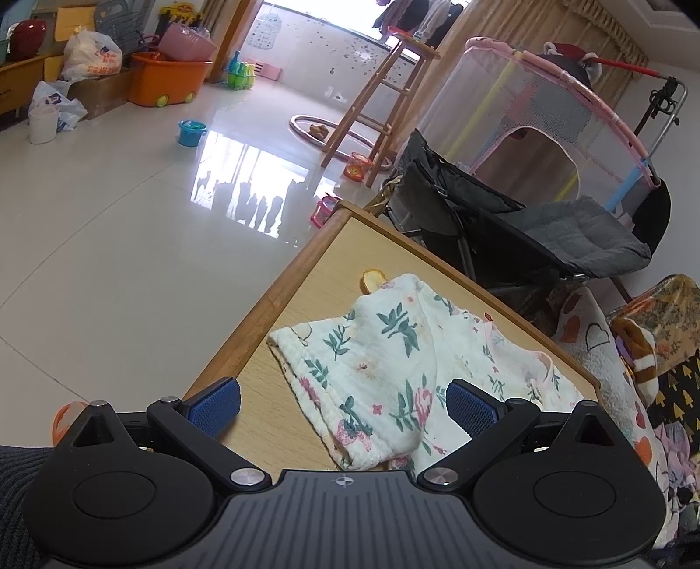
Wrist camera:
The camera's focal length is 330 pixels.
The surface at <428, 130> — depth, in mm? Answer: 1558 millimeters.
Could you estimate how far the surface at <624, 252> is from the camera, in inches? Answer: 26.8 inches.
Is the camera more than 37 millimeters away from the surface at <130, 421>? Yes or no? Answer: Yes.
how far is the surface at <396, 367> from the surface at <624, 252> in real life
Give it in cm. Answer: 93.5 centimeters.
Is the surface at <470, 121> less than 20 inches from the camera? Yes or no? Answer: No.
